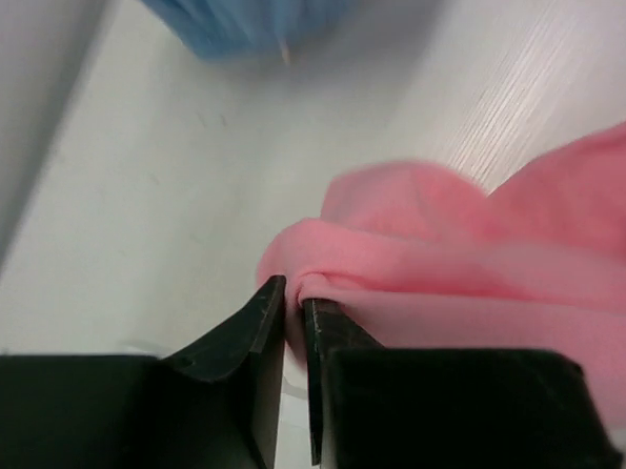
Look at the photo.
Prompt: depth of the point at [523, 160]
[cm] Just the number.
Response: 32.8

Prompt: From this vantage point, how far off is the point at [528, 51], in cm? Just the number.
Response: 32.4

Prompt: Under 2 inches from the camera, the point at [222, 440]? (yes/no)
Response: No.

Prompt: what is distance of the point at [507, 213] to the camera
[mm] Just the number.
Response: 316

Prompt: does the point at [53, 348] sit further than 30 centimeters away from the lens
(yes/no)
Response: Yes.

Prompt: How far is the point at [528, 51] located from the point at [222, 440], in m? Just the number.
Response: 0.366

